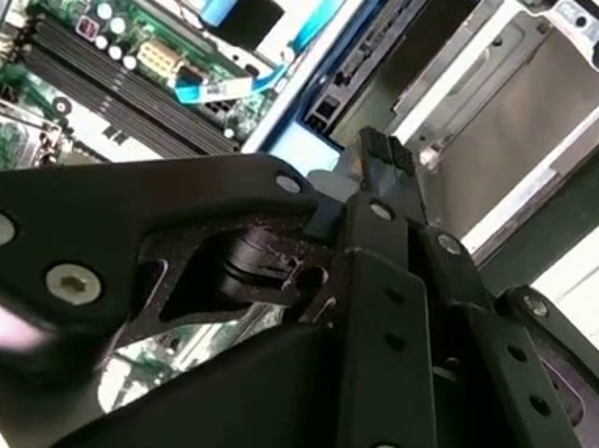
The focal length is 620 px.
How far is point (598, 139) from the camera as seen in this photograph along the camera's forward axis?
7.16 inches

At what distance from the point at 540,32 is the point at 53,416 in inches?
12.64

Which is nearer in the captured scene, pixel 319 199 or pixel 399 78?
pixel 319 199

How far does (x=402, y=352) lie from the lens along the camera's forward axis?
0.083 metres

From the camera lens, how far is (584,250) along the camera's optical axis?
389mm

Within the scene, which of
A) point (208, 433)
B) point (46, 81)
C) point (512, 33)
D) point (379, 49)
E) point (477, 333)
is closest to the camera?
point (208, 433)

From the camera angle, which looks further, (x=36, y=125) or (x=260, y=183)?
(x=36, y=125)

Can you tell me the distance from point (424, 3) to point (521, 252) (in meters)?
0.085

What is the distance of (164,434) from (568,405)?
0.075 meters

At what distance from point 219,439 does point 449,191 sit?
0.880ft

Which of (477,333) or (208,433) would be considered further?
(477,333)

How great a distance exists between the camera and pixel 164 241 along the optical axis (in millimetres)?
93

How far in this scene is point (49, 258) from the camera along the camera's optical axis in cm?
7.5

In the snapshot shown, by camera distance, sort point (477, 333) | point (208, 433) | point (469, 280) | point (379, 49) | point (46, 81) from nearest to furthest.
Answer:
point (208, 433) < point (477, 333) < point (469, 280) < point (379, 49) < point (46, 81)

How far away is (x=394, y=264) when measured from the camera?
0.356ft

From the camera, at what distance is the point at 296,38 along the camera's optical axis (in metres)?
0.277

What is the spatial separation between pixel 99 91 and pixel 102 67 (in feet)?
0.049

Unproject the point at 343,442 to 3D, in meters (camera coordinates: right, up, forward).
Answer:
(0.005, -0.023, 0.066)

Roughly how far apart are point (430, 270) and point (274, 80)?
7.70 inches

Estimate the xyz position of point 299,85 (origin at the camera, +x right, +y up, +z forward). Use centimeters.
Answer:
(0.0, 4.7, 20.9)

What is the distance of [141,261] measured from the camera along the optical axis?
3.59 inches

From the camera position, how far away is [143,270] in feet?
0.313

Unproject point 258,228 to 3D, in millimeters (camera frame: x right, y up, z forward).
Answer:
(-7, -1, 109)
